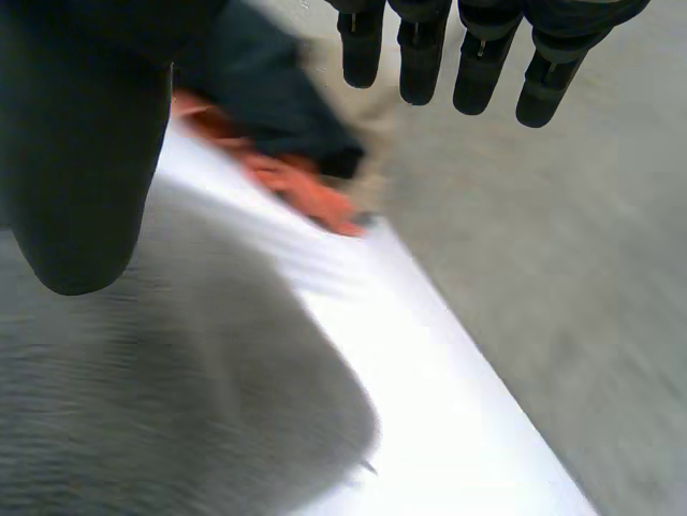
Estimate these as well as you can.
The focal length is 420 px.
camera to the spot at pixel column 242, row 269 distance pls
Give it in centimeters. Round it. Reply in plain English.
The distance from the camera to the spot at pixel column 242, row 269 is 35 centimeters.

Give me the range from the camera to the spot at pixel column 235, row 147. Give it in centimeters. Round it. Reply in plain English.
In camera coordinates, the spot at pixel column 235, row 147 has a depth of 48 centimeters.

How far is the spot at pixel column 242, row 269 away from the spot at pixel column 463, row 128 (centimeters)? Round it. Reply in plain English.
The spot at pixel column 242, row 269 and the spot at pixel column 463, row 128 are 59 centimeters apart.

